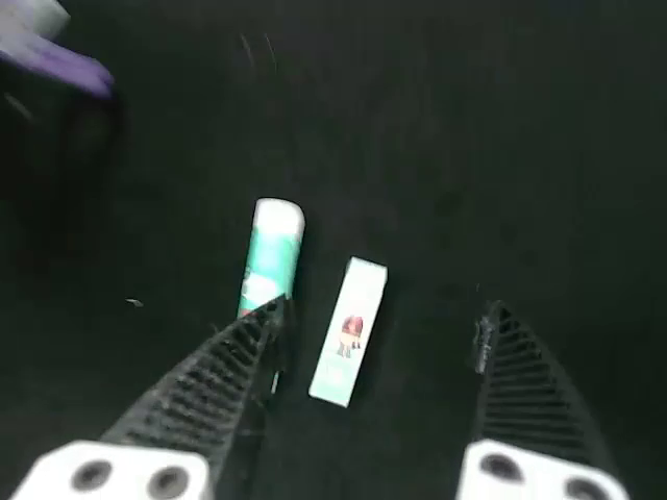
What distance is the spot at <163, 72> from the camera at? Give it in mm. 246 mm
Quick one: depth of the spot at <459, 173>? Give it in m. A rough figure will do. 0.23 m
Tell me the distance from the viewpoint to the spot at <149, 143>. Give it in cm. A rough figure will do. 24 cm
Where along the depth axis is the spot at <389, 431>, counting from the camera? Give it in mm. 207 mm
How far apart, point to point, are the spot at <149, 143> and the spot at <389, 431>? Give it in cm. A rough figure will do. 18 cm
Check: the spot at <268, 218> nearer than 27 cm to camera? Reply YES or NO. YES
